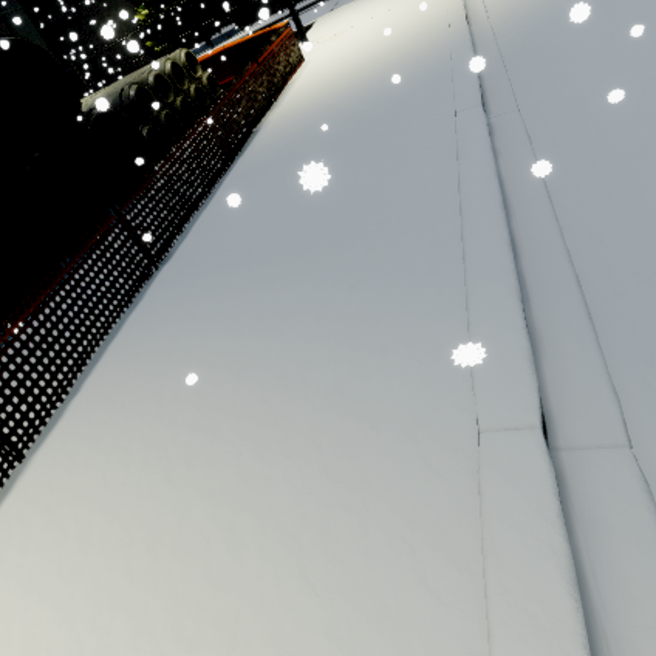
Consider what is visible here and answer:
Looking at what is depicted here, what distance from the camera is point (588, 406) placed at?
3063 millimetres

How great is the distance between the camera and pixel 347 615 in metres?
2.53

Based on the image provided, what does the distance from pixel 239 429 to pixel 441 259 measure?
87.1 inches

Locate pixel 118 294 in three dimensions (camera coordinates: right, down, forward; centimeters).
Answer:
(-260, -42, 590)

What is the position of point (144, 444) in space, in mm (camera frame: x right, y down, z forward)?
(-1514, 946, 4019)

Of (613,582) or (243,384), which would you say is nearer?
(613,582)

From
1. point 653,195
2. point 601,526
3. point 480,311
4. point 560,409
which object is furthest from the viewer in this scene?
point 653,195

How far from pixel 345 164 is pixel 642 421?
492cm

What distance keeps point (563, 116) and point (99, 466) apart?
20.2ft

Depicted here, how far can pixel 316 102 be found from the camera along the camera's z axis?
385 inches

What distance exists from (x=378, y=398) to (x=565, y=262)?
1.89 meters

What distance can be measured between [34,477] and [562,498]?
4120 millimetres

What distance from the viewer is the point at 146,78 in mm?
12312

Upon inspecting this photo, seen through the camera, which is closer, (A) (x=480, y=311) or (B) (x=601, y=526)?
(B) (x=601, y=526)

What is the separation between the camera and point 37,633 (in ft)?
10.1

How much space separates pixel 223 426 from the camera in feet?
12.6

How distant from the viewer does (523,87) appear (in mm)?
6974

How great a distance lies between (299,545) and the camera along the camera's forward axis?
2.88 metres

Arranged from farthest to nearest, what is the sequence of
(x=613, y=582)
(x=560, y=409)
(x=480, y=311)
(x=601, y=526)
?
(x=480, y=311) → (x=560, y=409) → (x=601, y=526) → (x=613, y=582)

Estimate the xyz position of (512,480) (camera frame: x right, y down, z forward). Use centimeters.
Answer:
(93, 77, 267)

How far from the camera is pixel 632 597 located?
2.36 m

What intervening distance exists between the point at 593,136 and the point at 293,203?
3462 millimetres

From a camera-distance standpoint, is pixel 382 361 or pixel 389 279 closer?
pixel 382 361
